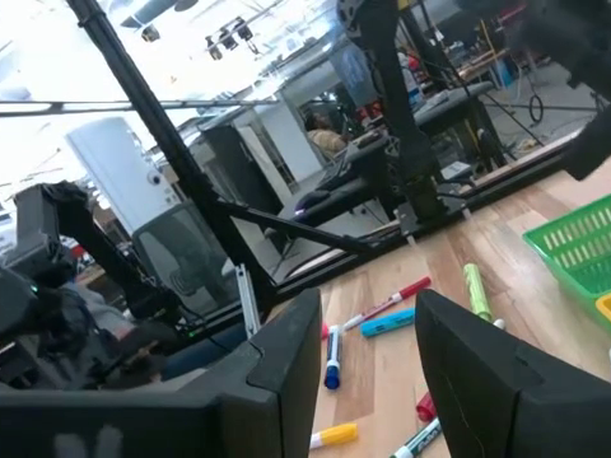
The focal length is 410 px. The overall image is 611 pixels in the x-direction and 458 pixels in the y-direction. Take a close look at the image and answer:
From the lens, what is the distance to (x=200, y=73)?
4.231m

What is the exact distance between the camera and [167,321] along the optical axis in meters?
0.898

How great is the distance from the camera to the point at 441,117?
1106 mm

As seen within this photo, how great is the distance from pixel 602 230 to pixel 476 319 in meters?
0.413

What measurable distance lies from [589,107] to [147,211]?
3945 millimetres

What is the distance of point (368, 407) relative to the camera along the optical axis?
15.60 inches

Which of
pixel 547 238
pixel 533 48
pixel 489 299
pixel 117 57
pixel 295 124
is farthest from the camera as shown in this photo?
pixel 295 124

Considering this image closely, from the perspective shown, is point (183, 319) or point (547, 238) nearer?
point (547, 238)

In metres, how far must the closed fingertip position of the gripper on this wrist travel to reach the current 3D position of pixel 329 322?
0.529

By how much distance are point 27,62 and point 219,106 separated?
1.633 m

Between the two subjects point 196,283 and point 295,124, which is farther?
point 295,124

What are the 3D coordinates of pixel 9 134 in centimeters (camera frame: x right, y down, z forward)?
(-270.6, -86.9, 393.3)

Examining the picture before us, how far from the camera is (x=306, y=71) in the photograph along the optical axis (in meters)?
4.268

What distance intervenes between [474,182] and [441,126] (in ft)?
1.328

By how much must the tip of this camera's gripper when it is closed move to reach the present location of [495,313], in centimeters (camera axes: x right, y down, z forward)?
(18.1, 6.9, 31.1)

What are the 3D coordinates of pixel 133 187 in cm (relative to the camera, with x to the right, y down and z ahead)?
(-150.2, -36.2, 370.8)

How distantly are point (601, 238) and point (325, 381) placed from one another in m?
0.330

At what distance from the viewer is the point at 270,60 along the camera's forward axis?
13.902ft

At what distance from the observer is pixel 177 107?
431.5 centimetres

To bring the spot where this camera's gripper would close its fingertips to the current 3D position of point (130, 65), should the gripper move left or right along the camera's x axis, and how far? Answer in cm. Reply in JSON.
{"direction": "left", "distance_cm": 32.1}

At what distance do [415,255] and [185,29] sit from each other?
13.635ft

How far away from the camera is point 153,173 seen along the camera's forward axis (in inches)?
153.77

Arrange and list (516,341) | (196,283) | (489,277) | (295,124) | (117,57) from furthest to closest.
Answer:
(295,124), (196,283), (117,57), (489,277), (516,341)

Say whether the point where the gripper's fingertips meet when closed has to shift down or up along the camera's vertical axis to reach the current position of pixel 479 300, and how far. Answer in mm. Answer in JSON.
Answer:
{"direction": "down", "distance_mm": 57}

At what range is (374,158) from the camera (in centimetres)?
116.9

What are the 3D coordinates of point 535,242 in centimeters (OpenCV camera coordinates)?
(23.9, 1.4, 41.6)

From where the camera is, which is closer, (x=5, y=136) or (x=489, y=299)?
(x=489, y=299)
